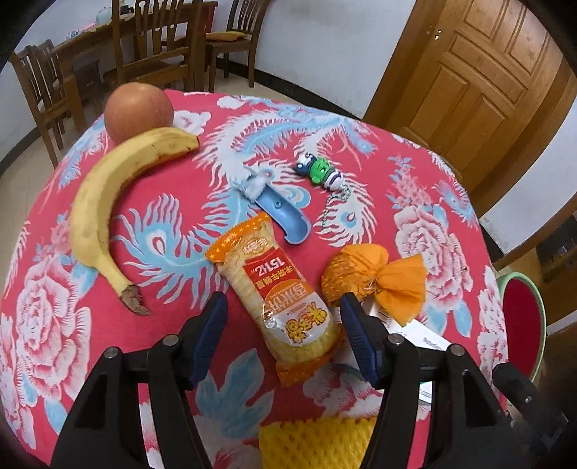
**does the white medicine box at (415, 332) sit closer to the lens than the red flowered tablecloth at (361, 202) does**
yes

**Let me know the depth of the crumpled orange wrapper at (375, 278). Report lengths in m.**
0.128

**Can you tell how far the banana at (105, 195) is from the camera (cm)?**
11.5

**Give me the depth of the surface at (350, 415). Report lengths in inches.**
4.0

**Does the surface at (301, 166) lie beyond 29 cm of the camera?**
no

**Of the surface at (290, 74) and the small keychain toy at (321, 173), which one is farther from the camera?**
surface at (290, 74)

